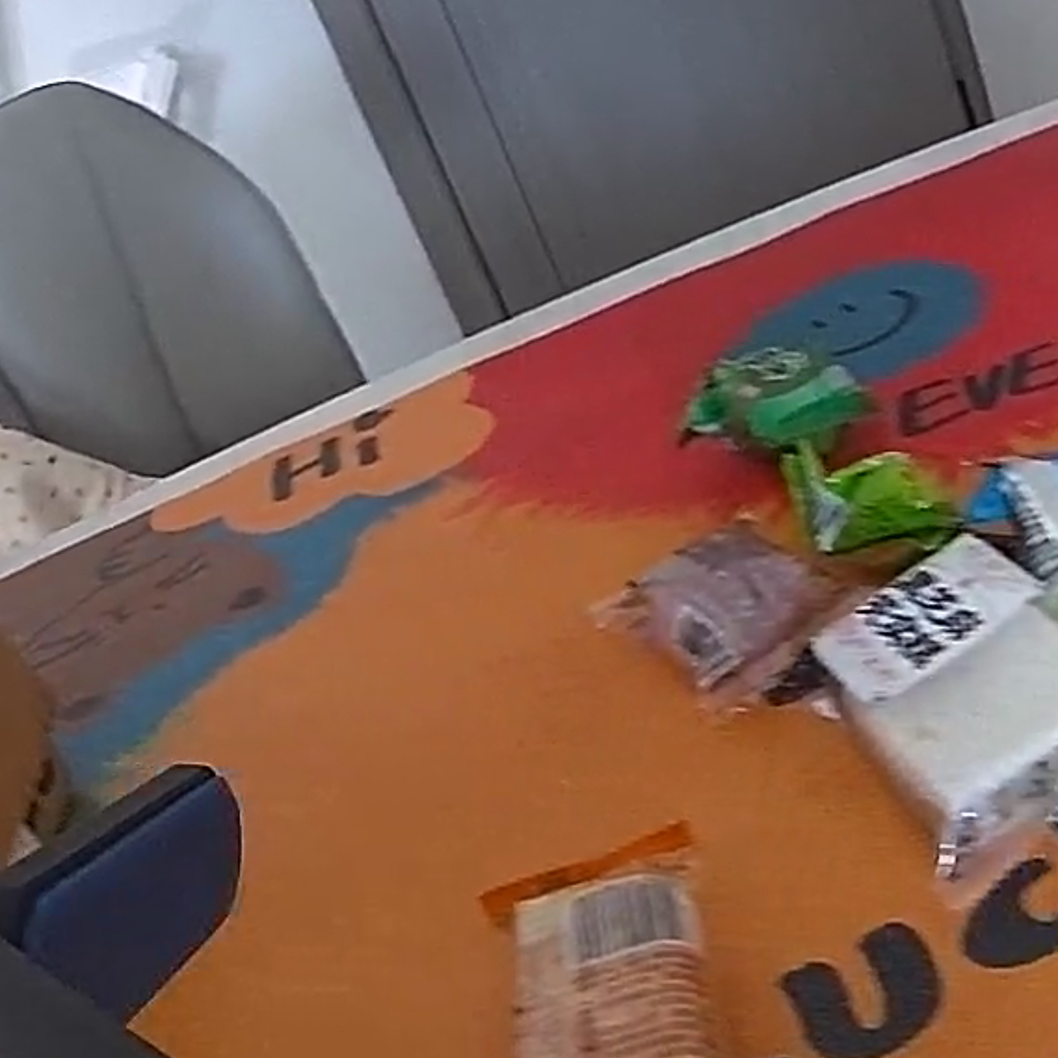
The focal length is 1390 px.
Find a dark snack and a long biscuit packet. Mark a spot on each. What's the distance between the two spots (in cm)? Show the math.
Dark snack: at (727, 607), depth ≈ 34.0 cm
Long biscuit packet: at (625, 986), depth ≈ 24.7 cm
Gap in the image plane ≈ 6.6 cm
Depth gap = 34.0 − 24.7 = 9.3 cm
Straight-line distance = √(gap in the image plane² + depth gap²) = √(6.6² + 9.3²) = 11.4 cm
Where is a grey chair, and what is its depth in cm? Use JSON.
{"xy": [36, 298], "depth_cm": 96.9}
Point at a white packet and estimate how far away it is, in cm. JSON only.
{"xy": [978, 690], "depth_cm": 27.9}
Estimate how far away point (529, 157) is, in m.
1.991
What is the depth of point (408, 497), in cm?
50.2
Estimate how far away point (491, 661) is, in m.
0.395
